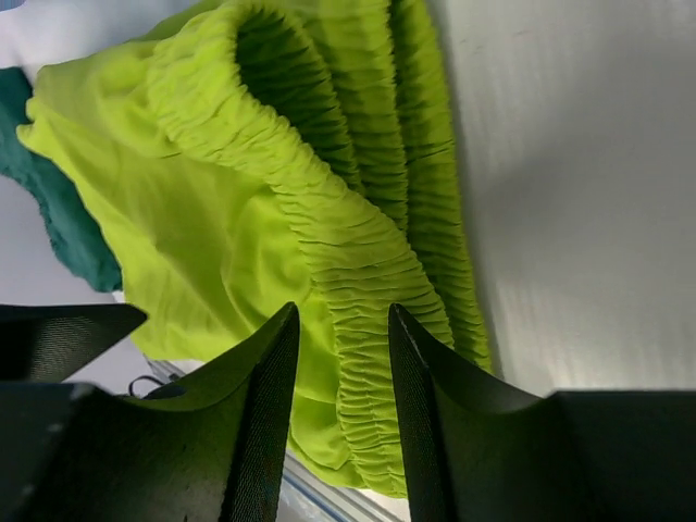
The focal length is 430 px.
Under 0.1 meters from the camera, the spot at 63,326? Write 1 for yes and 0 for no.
0
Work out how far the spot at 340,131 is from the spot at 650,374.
0.112 meters.
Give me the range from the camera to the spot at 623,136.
0.096 meters.
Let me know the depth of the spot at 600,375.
0.128 meters.
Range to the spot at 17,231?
0.751 meters.
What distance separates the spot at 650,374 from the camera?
0.116 meters.
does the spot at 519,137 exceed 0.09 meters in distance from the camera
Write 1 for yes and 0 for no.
1
